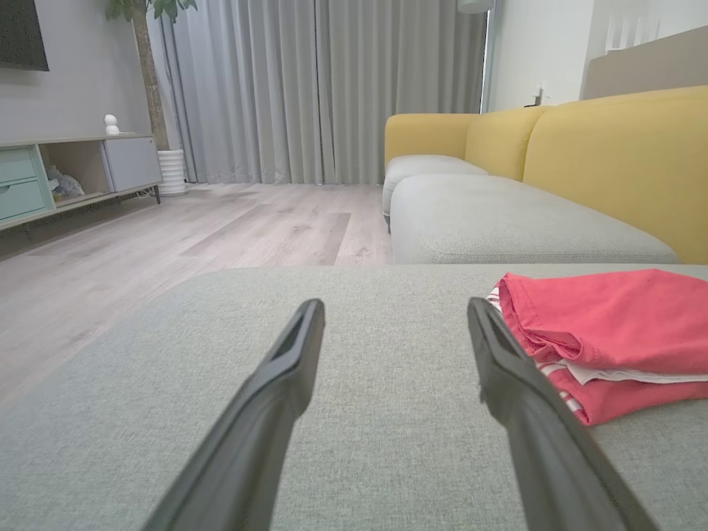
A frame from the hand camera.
1. Where along the depth axis is the spot at 611,134, counting from the camera? Round it.
3 feet.
2. camera to the spot at 26,87 distance pls
Options: 7 feet | 28 feet | 14 feet
7 feet
3. So how far away from us is the spot at 311,67 in this picture?
Options: 12 feet | 32 feet | 7 feet | 19 feet
12 feet
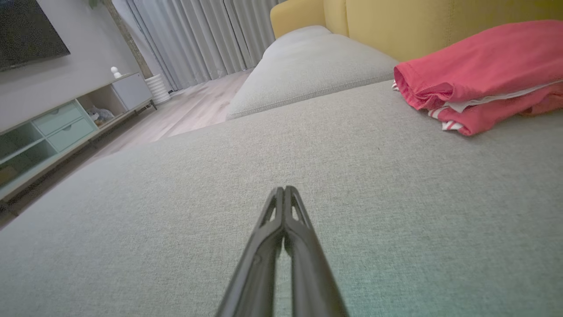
4. Where along the depth axis is the spot at 117,90, counting from the camera?
Options: 8 feet | 13 feet | 4 feet | 3 feet
8 feet
5. camera to the spot at 54,69 distance pls
Options: 7 feet | 1 foot | 4 feet | 2 feet
7 feet
6. So how far away from us is the spot at 208,25 in this picture?
Options: 29 feet | 15 feet | 21 feet | 11 feet
11 feet
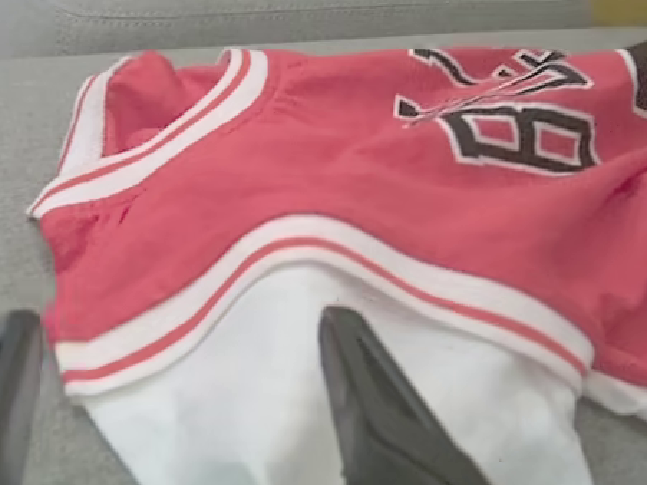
7. Where along the depth axis is the spot at 369,69, counting from the camera? Round it.
1 foot.
